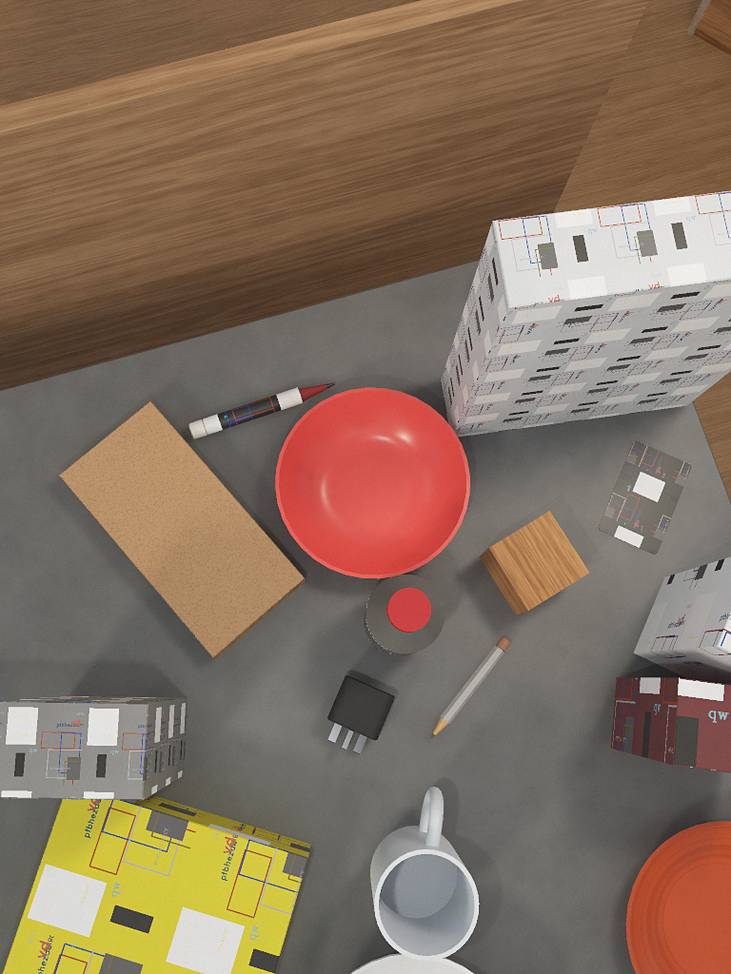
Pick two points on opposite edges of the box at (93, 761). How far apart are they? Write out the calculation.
True size: about 6.6 cm
Edges: (93, 696), (93, 799)
Size in the image = 799 - 696 = 103 px
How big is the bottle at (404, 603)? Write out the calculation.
True size: about 5.7 cm
Edges: (404, 574), (404, 654)
Size in the image = 654 - 574 = 80 px
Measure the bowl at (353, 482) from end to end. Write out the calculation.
True size: about 15.8 cm
Edges: (275, 482), (469, 482)
Size in the image = 469 - 275 = 194 px
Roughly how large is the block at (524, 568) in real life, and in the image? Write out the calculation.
True size: about 7.0 cm
Edges: (498, 585), (569, 541)
Size in the image = sqrt((569 - 498)^2 + (585 - 541)^2) = 84 px
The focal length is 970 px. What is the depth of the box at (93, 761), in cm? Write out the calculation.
Distance = focal length * true size / size in the image = 970 * 6.6 / 103 = 62.2 cm
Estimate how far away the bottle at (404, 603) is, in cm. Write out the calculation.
Distance = focal length * true size / size in the image = 970 * 5.7 / 80 = 69.1 cm
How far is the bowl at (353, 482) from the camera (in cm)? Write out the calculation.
Distance = focal length * true size / size in the image = 970 * 15.8 / 194 = 79.0 cm
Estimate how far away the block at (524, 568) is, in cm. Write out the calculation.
Distance = focal length * true size / size in the image = 970 * 7.0 / 84 = 80.8 cm
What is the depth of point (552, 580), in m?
0.761
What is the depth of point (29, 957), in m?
0.698
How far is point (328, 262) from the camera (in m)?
1.049
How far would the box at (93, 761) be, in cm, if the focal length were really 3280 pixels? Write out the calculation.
Distance = focal length * true size / size in the image = 3280 * 6.6 / 103 = 210.2 cm
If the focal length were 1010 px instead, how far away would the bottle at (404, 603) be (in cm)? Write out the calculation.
Distance = focal length * true size / size in the image = 1010 * 5.7 / 80 = 72.0 cm
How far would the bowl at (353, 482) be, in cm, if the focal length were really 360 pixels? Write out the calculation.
Distance = focal length * true size / size in the image = 360 * 15.8 / 194 = 29.3 cm
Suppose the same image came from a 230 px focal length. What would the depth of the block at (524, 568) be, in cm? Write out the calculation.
Distance = focal length * true size / size in the image = 230 * 7.0 / 84 = 19.2 cm
